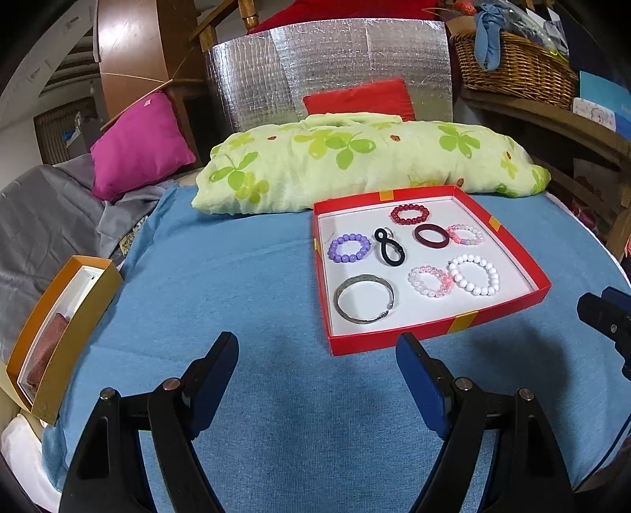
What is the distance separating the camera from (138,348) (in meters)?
0.255

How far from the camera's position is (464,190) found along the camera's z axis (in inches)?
15.15

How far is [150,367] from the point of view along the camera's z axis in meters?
0.230

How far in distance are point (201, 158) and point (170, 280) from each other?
71.0 centimetres

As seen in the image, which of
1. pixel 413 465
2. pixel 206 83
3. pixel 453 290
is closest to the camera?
pixel 413 465

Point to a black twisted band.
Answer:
(388, 246)

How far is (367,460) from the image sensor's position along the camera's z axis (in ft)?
0.455

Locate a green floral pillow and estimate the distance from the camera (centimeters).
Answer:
(355, 158), 38.7 centimeters

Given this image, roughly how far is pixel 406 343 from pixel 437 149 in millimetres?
402

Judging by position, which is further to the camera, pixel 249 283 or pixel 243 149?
pixel 243 149

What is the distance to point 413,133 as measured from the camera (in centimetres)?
37.5

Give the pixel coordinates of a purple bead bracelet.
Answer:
(349, 247)

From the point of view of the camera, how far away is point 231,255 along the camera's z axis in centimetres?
37.5

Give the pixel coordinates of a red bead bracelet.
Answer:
[410,214]

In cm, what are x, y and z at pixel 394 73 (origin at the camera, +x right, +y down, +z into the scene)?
(31.7, -78.8, 69.3)

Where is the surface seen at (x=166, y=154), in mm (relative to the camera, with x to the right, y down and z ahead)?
(-468, -365, 593)

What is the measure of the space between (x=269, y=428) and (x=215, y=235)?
0.370 m

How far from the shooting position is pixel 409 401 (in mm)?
167

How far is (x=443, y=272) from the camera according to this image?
258 millimetres

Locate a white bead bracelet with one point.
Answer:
(475, 275)

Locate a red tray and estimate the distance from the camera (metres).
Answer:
(374, 341), 0.198 metres

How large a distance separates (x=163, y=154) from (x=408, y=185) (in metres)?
0.707

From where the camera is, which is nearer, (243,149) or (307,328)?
(307,328)
